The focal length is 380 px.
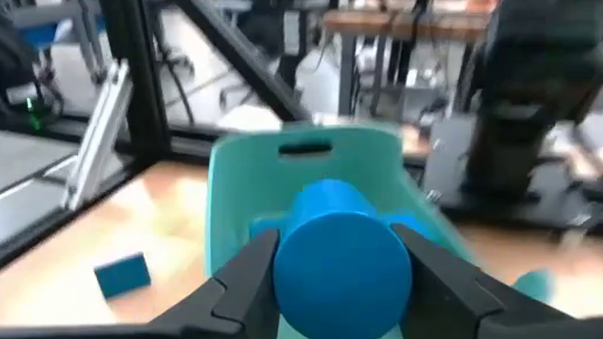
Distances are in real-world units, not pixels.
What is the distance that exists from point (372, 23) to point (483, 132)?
1248 mm

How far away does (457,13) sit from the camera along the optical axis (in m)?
1.469

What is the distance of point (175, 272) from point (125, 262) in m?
0.037

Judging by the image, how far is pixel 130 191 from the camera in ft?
1.227

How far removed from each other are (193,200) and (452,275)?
1.024 feet

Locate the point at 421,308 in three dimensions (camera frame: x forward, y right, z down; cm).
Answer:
(7.9, 2.5, 2.9)

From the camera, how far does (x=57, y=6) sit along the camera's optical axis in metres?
2.933

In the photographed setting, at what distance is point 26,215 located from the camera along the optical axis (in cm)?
33.5

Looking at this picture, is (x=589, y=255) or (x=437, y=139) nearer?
(x=589, y=255)

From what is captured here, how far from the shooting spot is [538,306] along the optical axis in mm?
61

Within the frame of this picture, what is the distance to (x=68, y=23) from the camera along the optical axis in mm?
3166

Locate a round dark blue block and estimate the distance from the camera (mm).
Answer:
[344, 258], 80 mm

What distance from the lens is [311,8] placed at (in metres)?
1.615

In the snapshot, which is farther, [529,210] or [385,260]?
[529,210]

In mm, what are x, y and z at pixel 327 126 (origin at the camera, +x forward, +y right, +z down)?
(303, 21, -34)

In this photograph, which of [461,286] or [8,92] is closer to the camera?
[461,286]

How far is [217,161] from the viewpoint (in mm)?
255

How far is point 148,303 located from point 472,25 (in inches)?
55.81
